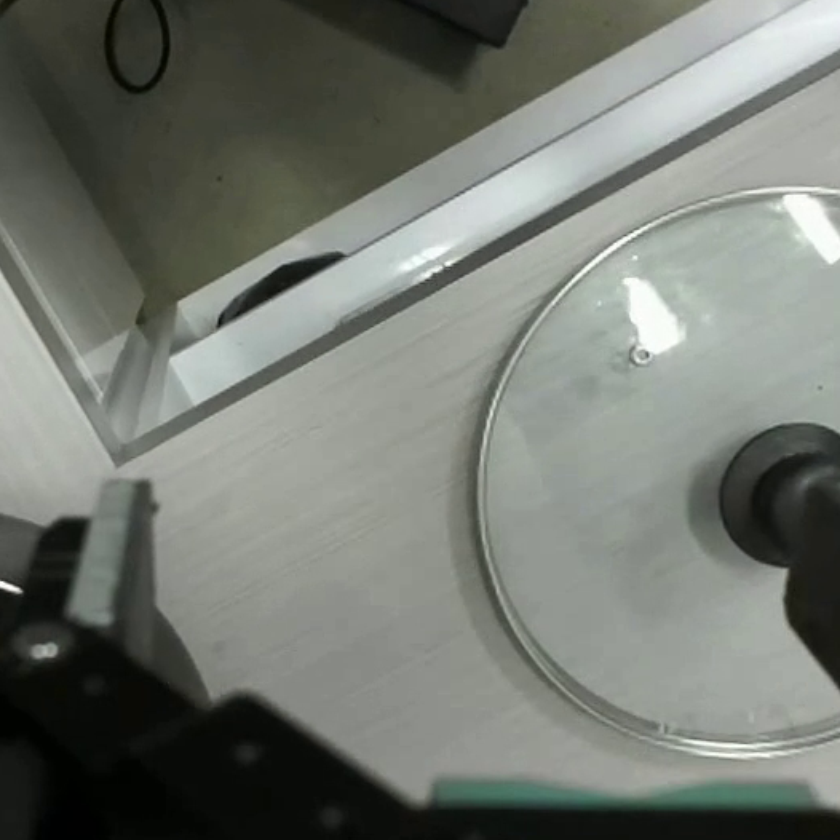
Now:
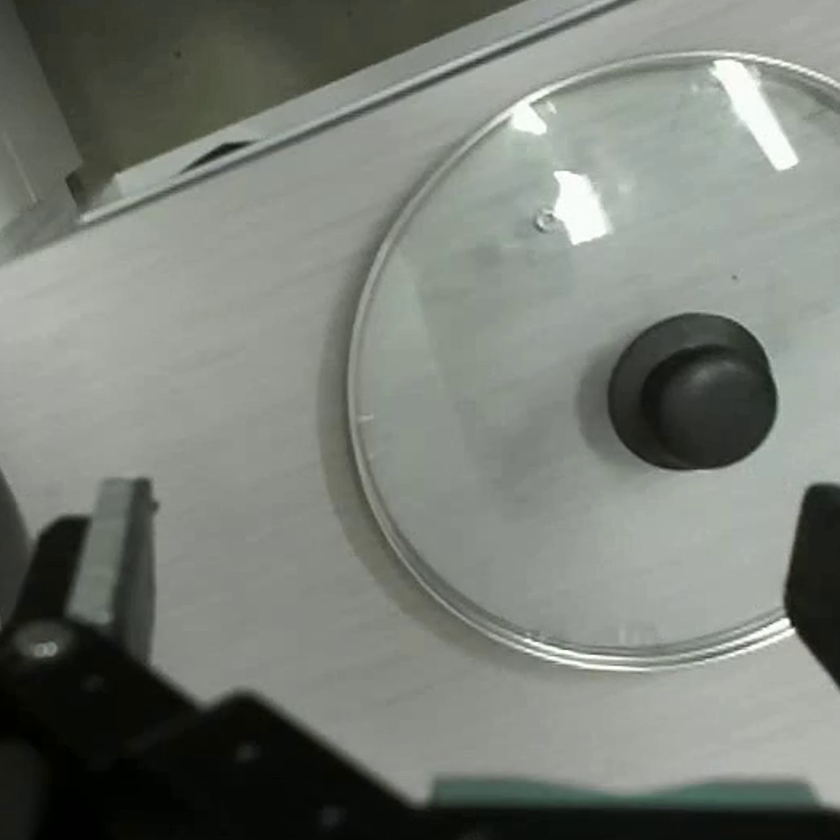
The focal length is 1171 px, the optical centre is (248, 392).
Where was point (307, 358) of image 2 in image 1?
[435, 498]
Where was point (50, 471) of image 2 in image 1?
[219, 626]
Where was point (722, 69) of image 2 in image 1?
[786, 202]
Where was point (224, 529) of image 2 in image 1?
[376, 660]
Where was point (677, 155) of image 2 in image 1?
[749, 281]
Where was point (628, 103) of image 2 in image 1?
[698, 240]
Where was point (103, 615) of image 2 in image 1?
on the gripper
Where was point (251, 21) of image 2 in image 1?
[285, 141]
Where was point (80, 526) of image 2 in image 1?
on the gripper
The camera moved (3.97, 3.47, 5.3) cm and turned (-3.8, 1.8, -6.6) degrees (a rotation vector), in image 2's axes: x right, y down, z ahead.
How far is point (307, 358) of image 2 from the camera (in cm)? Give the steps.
In image 1: (435, 498)
Lens distortion: small
Without the rotation = (435, 498) rotated by (3.8, -1.8, 6.6) degrees = (388, 438)
Parallax in x = 388 − 307 = 81 px
Pixels from centre = 388 − 248 = 140 px
Depth = (focal length × move right − pixels from centre × move ahead) ÷ parallax = (1171 × 3.97 − 140 × 5.3) ÷ 81 = (4648.87 − 742) ÷ 81 = 3906.87 ÷ 81 = 48.2 cm
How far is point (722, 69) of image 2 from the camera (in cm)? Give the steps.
In image 1: (786, 202)
Lens distortion: small
Without the rotation = (786, 202) rotated by (3.8, -1.8, 6.6) degrees = (770, 186)
Parallax in y = 186 − 69 = 117 px
Pixels from centre = 186 − 392 = -206 px
Depth = (focal length × move down − pixels from centre × move ahead) ÷ parallax = (1171 × 3.47 − (-206) × 5.3) ÷ 117 = (4063.37 − (-1091.8)) ÷ 117 = 5155.17 ÷ 117 = 44.1 cm
